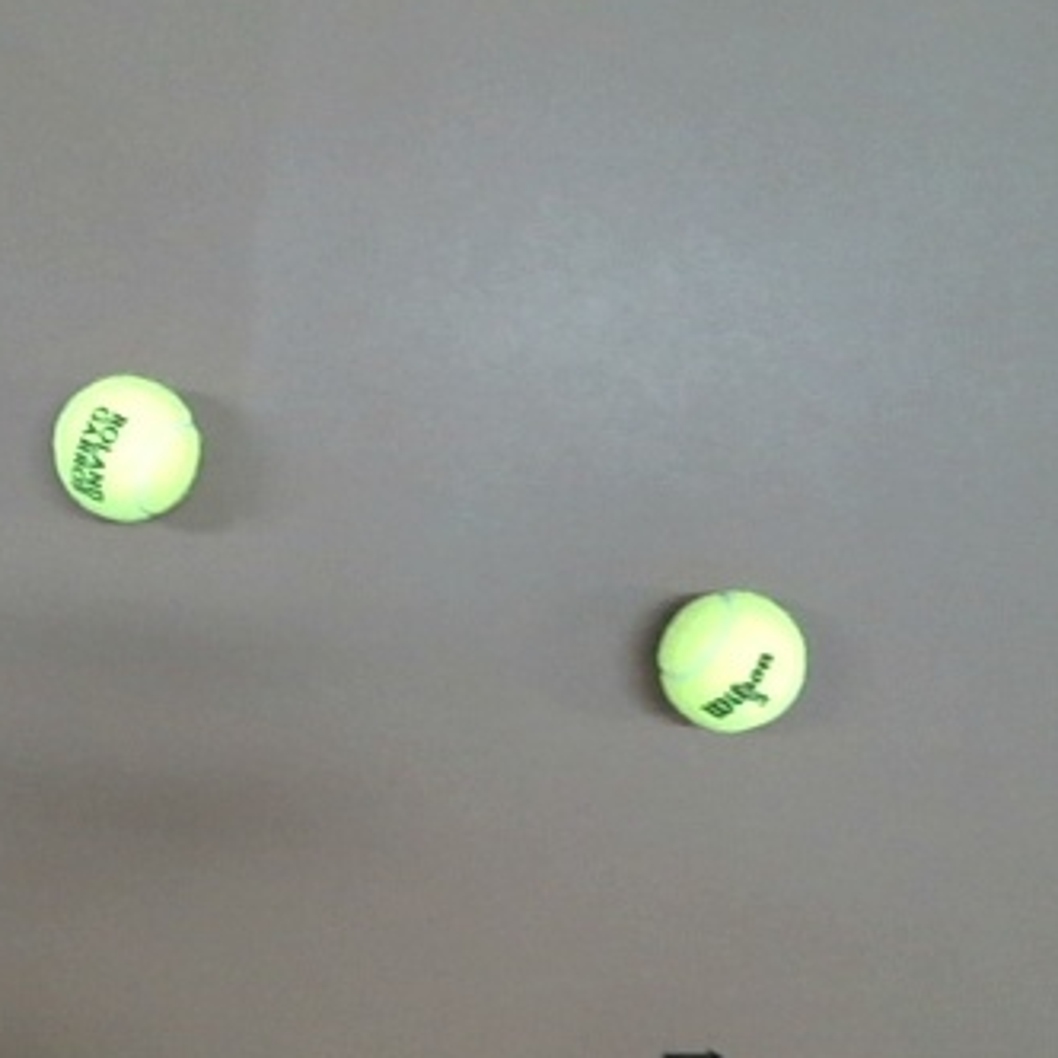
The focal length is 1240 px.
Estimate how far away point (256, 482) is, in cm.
62.6
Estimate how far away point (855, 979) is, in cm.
66.4
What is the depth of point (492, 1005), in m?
0.667
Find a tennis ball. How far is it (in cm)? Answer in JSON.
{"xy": [129, 447], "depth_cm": 56.2}
